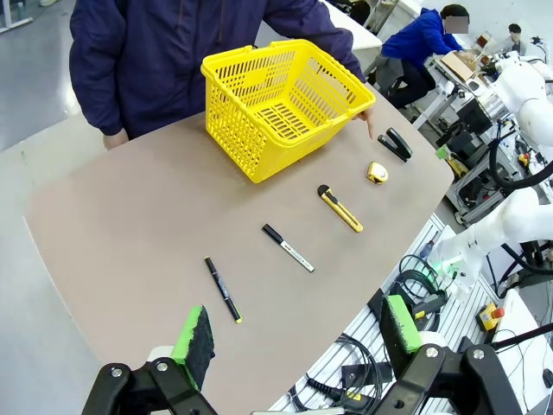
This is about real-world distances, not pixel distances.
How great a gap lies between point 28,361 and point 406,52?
128.12 inches

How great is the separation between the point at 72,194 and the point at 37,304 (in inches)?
38.32

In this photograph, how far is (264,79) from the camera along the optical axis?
2.371ft

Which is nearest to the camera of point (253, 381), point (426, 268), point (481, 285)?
point (253, 381)

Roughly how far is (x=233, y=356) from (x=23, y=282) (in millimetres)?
1240

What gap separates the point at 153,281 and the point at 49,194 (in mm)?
280

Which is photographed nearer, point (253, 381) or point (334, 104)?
point (253, 381)

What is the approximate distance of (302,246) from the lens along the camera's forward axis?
0.660m

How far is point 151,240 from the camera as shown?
0.542 metres

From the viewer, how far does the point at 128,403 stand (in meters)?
0.084

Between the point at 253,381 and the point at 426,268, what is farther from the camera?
the point at 426,268

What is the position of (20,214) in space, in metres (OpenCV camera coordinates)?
(-1.314, -0.042, 1.190)

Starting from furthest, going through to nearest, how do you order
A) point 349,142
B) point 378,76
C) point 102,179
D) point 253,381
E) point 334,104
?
1. point 378,76
2. point 349,142
3. point 334,104
4. point 102,179
5. point 253,381

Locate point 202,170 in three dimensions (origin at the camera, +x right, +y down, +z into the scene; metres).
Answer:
(-0.167, -0.113, 0.649)

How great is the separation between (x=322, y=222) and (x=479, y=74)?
8.185 ft

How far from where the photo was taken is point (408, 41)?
83.92 inches

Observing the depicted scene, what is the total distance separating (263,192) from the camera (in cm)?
68.4

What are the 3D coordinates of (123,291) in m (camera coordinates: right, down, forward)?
(-0.271, 0.118, 0.483)

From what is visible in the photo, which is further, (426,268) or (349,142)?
(426,268)

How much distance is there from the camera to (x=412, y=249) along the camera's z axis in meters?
1.009

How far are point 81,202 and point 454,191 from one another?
8.161 feet

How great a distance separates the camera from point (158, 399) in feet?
0.297

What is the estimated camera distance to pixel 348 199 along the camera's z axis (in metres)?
0.773
